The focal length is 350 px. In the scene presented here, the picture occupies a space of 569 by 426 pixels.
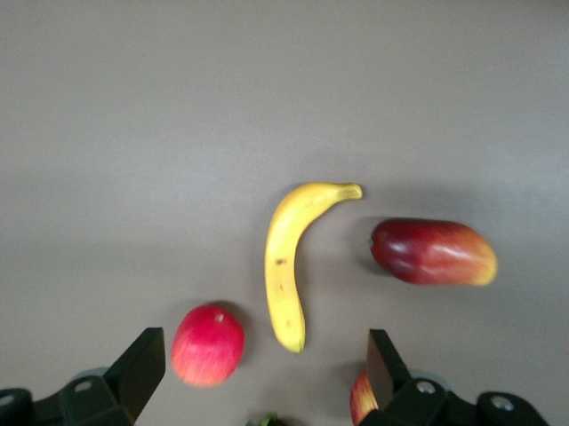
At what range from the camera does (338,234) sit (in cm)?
37.8

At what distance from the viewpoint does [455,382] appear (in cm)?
37.9

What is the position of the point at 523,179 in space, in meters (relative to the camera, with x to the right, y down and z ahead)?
(0.245, -0.039, 0.354)

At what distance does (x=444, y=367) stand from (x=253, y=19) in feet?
1.43

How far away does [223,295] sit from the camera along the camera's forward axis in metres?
0.40

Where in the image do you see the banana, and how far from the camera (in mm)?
(290, 266), 352 mm

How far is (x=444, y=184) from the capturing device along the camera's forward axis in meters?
0.36

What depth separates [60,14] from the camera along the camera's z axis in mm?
387

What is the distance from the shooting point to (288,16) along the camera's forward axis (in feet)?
1.19

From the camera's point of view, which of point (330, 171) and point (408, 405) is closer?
point (408, 405)

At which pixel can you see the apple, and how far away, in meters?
(358, 401), 0.348 meters

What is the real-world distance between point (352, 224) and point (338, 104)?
12.9cm

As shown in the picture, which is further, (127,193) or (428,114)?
(127,193)

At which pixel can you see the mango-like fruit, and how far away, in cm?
(432, 251), 31.6 cm

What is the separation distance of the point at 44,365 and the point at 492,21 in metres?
0.64

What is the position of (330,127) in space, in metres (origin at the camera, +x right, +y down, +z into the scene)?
(0.046, -0.096, 0.369)

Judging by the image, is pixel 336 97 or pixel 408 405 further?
pixel 336 97

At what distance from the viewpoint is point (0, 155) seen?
0.41m

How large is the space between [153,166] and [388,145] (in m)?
0.26

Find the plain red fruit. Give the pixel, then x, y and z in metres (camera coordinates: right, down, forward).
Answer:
(206, 345), at (-0.080, 0.127, 0.339)

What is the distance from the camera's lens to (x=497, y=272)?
365 mm
